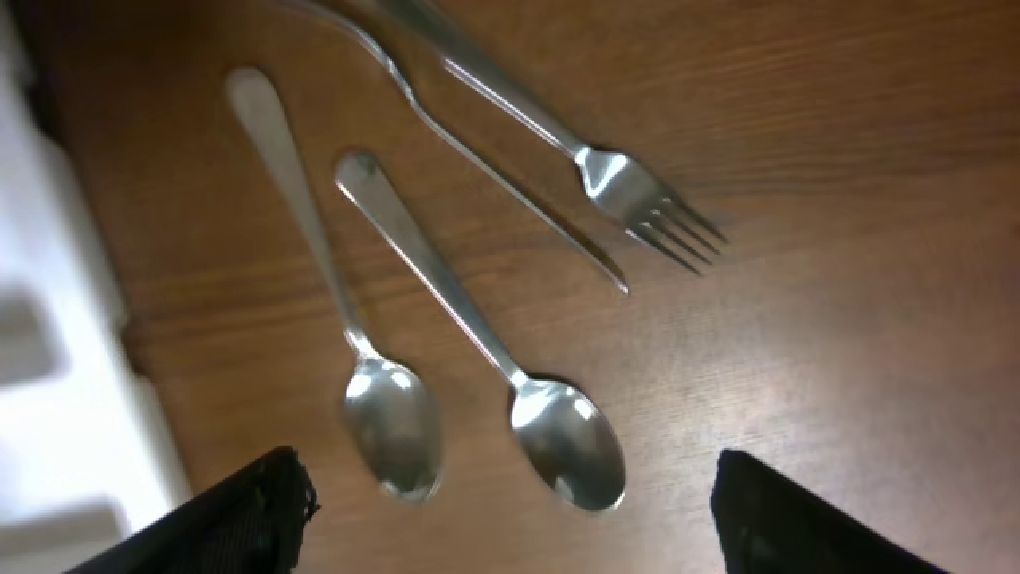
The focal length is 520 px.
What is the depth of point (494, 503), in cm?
25.7
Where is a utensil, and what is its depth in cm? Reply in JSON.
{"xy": [391, 416], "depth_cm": 24.5}
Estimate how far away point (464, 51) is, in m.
0.213
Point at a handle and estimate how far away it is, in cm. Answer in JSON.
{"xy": [362, 182], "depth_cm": 22.2}
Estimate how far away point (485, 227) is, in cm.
22.8
